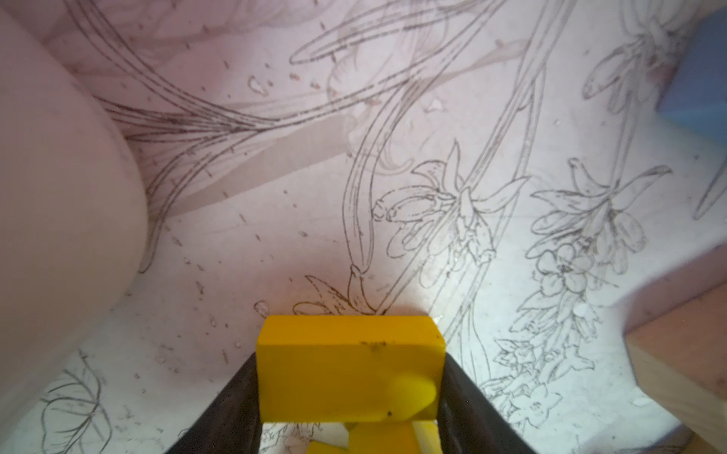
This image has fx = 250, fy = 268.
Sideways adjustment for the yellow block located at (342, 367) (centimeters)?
I'd say 0.3 cm to the left.
